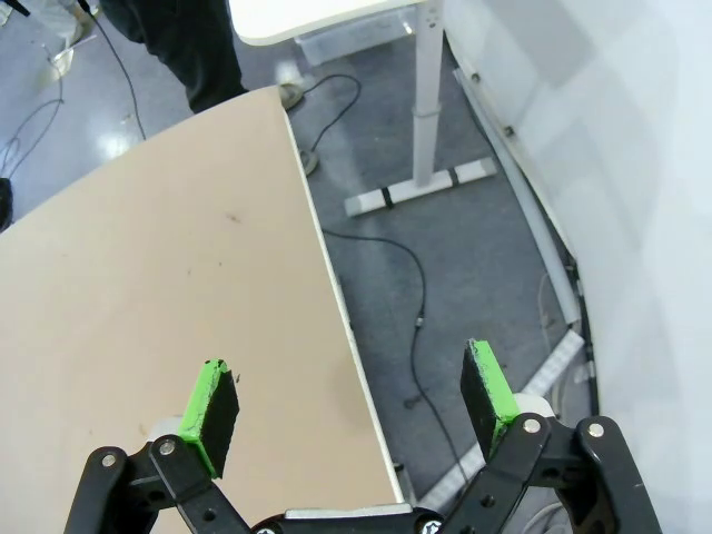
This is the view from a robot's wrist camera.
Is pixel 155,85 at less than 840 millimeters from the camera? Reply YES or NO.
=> NO
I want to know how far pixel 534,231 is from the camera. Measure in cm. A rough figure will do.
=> 130
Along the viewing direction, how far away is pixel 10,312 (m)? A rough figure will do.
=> 0.40
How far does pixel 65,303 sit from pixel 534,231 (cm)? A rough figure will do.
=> 133
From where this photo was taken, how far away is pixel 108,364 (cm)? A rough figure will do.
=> 37
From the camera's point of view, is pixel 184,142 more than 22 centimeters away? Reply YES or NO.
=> YES
